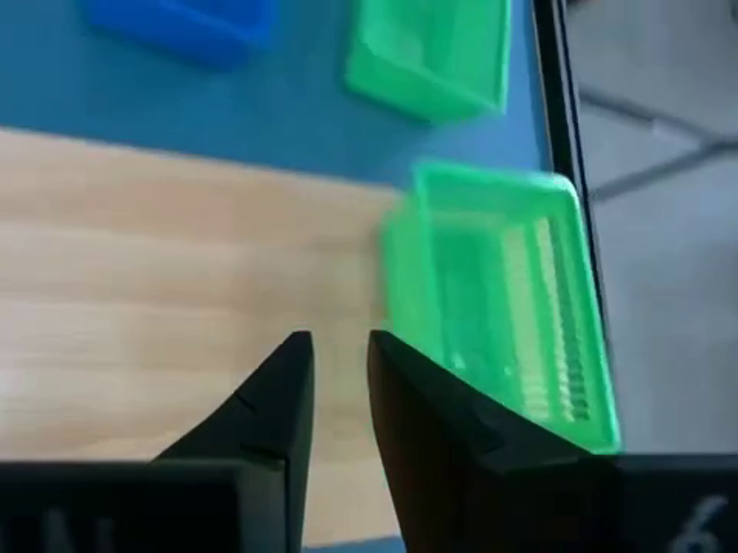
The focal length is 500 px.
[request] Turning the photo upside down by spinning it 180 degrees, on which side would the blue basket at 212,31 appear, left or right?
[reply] right
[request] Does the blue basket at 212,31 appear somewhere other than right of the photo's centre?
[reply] yes
